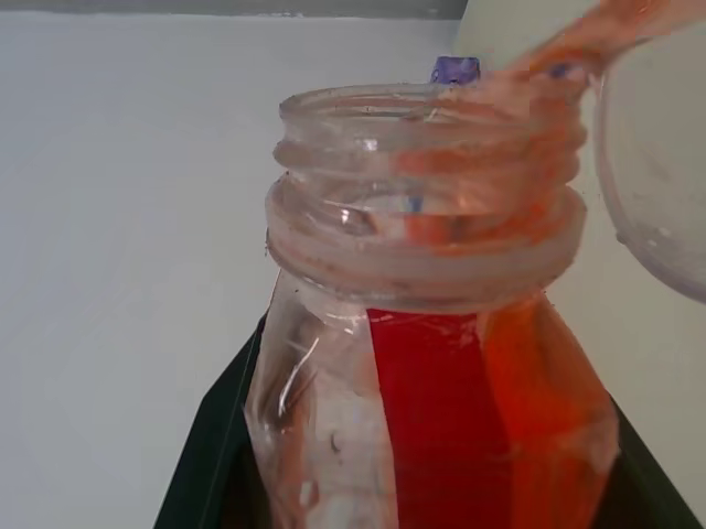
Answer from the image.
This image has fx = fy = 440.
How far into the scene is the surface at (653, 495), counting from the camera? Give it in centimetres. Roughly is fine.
6 cm.
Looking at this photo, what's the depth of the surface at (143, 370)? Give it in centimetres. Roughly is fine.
52 cm.
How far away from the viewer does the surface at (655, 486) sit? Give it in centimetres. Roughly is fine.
6 cm.
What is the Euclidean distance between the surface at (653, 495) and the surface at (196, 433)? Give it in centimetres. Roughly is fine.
7 cm.
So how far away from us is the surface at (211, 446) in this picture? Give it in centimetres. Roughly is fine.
6 cm.
